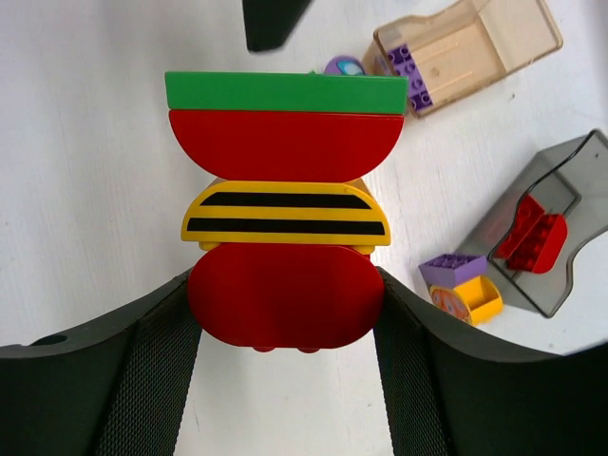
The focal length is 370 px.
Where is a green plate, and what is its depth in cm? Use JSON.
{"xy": [283, 92], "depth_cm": 9.7}
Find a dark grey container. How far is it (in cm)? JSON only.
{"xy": [586, 198], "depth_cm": 38.3}
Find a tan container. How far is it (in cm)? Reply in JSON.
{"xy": [465, 46], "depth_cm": 38.0}
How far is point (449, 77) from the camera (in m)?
0.38
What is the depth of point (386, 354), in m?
0.12
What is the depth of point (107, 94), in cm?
32.5
